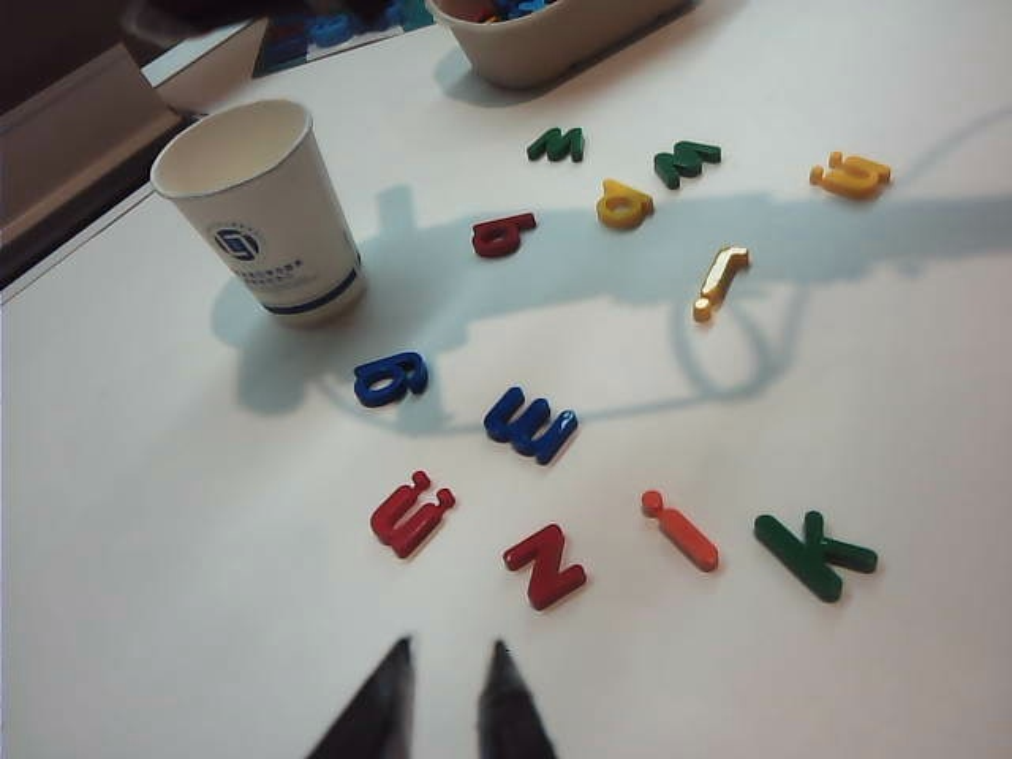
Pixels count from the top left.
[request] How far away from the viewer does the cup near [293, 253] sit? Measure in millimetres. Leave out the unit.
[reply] 317
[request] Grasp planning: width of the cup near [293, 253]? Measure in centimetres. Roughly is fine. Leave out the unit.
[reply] 6
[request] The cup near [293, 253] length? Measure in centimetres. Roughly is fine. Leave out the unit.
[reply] 10
